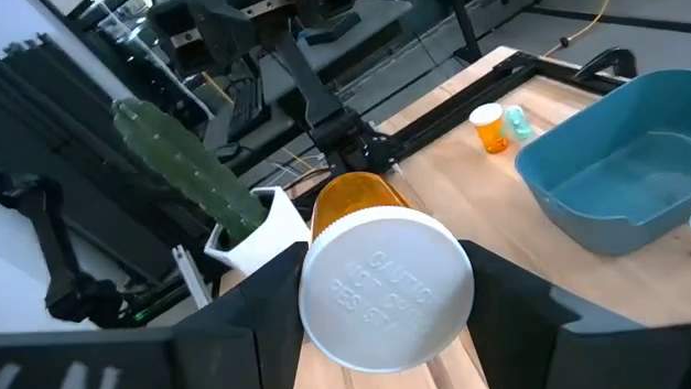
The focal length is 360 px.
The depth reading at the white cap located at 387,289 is 0.087 meters.
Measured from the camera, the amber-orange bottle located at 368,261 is 0.085 meters away.
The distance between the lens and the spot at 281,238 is 0.508 meters.
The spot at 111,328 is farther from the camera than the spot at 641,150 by 0.315 meters.
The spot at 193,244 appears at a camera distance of 0.678 meters.
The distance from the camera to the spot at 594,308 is 0.064 meters.
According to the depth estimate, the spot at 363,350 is 0.091 meters from the camera.
